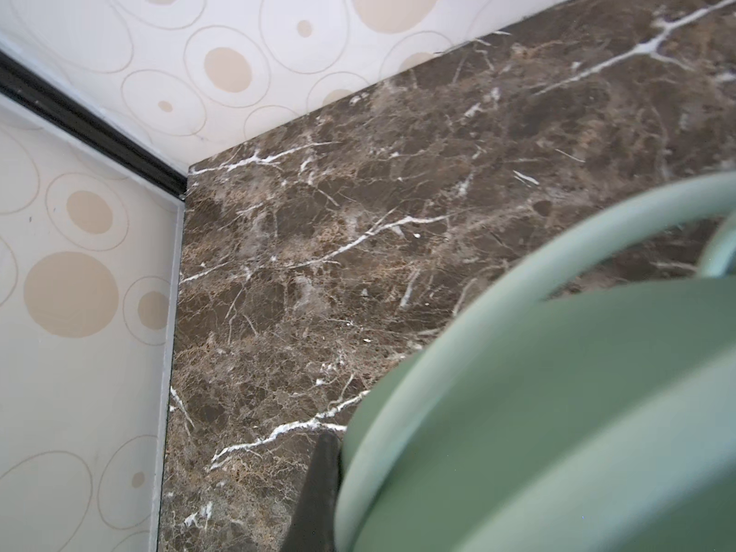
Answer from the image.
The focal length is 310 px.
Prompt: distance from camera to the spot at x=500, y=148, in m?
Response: 0.344m

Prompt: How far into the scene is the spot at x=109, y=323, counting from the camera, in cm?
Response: 40.1cm

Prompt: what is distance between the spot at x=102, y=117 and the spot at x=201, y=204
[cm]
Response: 16.5cm

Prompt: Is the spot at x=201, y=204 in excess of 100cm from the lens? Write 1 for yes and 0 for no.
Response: 0

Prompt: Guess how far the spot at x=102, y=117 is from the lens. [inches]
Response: 16.1in

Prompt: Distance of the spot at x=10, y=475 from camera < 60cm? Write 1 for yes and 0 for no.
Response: 1

